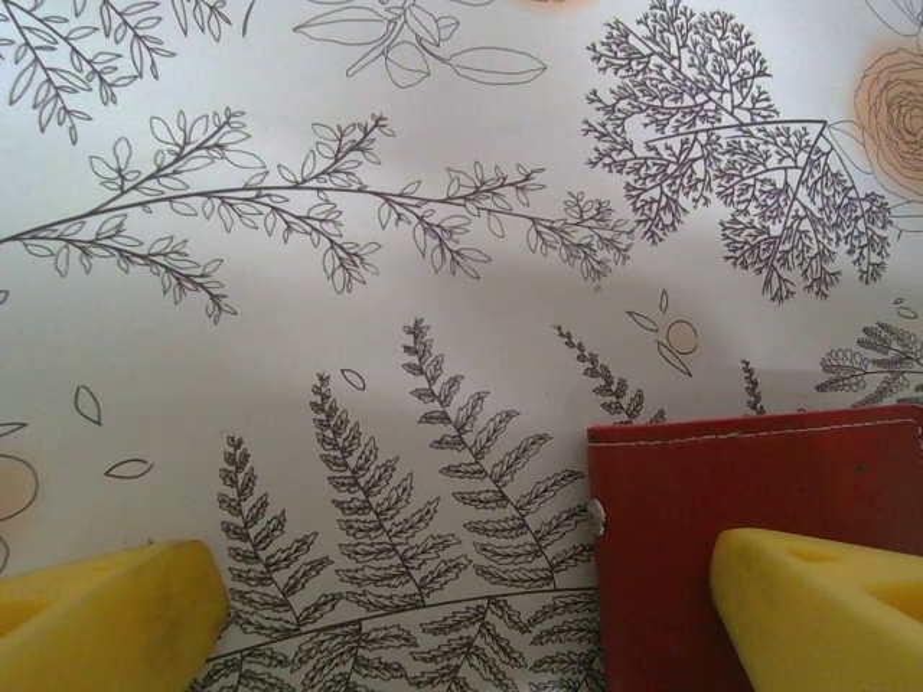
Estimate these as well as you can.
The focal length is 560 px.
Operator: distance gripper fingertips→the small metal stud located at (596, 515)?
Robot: approximately 2.2 cm
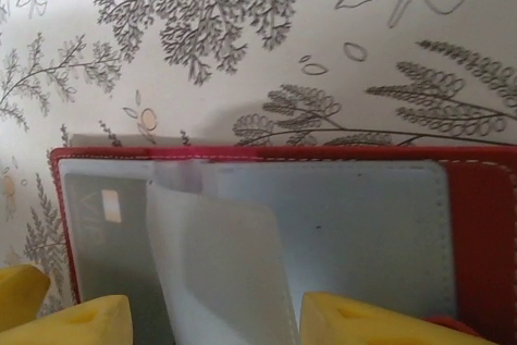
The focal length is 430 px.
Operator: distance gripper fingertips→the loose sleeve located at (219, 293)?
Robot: approximately 0.6 cm
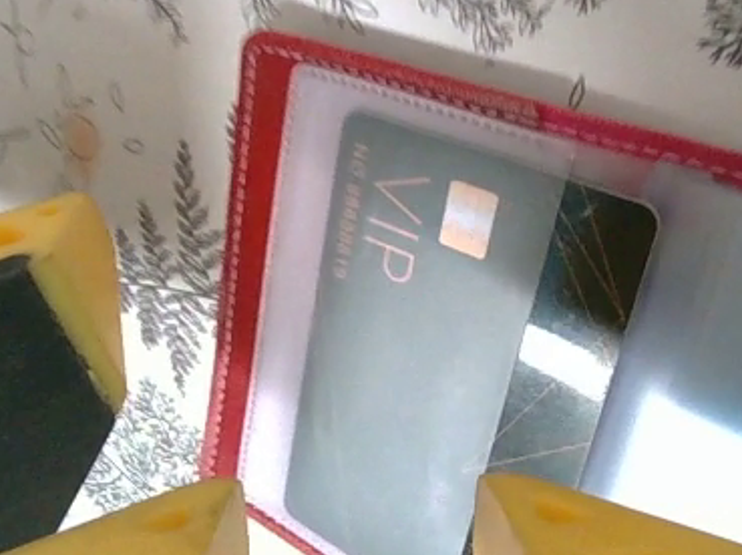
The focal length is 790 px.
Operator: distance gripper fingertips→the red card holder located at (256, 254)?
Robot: approximately 7.9 cm
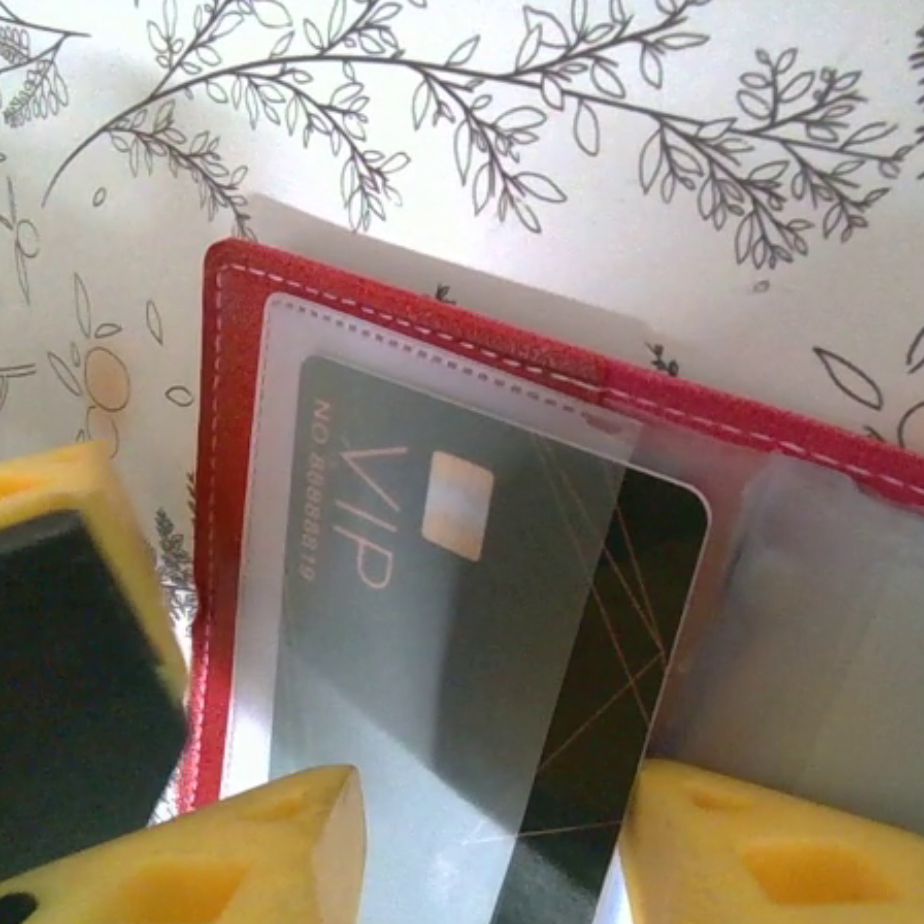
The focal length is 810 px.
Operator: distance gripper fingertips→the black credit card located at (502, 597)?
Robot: approximately 2.3 cm
